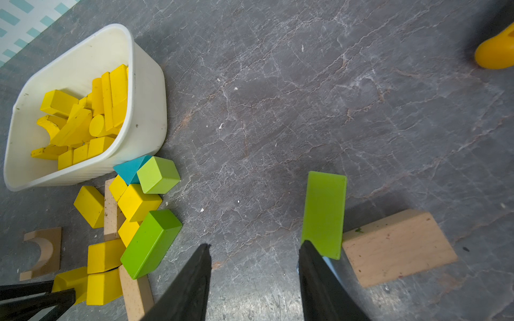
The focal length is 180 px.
- Give the along-axis distance from the fingertip plane to the flat green block at pixel [324, 214].
- 4.4 cm
- In this wrist-cam shot, is the flat green block at pixel [324, 214] on the left or the right side of the fingers?
- right
- Could you work out how far sideways the hand has to go to line up with the teal wedge at pixel [129, 169]?
- 15.3 cm to the left
